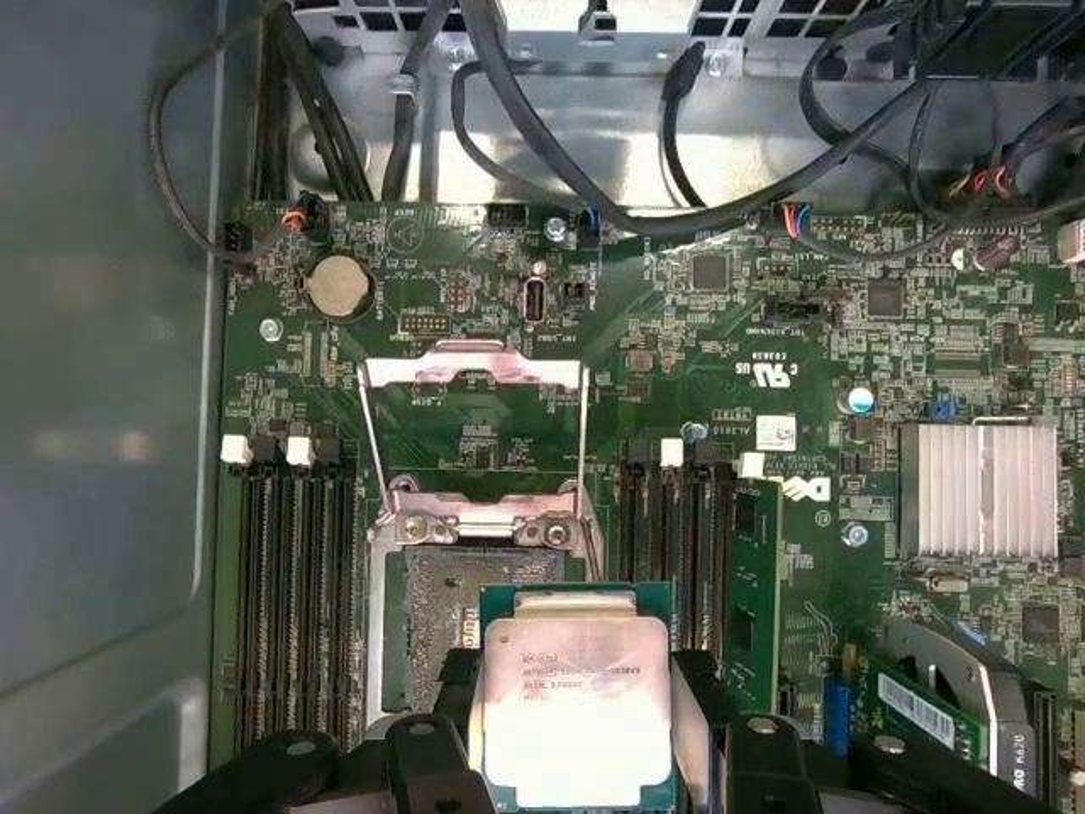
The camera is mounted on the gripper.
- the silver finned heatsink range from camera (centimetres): 21.1
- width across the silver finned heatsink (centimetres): 4.6
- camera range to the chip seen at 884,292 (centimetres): 22.1
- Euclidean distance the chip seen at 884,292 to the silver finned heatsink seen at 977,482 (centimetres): 6.7
